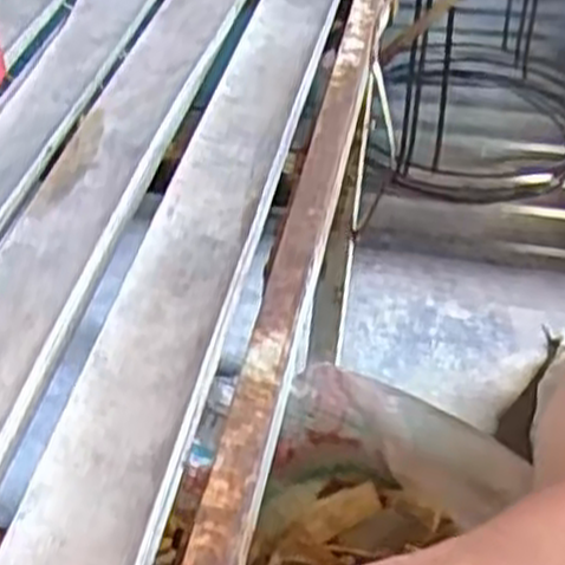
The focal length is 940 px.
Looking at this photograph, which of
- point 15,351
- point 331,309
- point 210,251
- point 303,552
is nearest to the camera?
point 15,351

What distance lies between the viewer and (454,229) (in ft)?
3.864

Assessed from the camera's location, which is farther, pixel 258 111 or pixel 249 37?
pixel 249 37

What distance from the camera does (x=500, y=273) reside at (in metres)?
1.099

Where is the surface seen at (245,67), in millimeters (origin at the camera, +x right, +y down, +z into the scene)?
(-25, -146, 635)

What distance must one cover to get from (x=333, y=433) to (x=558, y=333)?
372 millimetres

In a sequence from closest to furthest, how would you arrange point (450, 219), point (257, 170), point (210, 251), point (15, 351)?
point (15, 351) → point (210, 251) → point (257, 170) → point (450, 219)

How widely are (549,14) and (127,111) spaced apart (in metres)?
1.197

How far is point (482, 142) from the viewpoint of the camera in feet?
4.299

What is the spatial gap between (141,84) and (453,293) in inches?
21.52

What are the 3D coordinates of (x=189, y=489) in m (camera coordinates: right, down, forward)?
(-0.074, 0.164, 0.757)

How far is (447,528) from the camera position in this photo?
629 millimetres

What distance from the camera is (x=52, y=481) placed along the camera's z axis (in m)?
0.399

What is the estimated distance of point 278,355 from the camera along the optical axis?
1.494 ft

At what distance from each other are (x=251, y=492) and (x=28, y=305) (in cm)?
15.1

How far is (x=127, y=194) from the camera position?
531 millimetres

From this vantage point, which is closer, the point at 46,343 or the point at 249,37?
the point at 46,343

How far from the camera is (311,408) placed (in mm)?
758

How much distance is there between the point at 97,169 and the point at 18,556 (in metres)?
0.250

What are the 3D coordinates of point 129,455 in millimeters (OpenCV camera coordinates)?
(-67, 75, 410)

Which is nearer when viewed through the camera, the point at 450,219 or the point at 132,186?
the point at 132,186

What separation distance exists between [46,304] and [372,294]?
25.29 inches

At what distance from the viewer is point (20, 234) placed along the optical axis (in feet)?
1.668
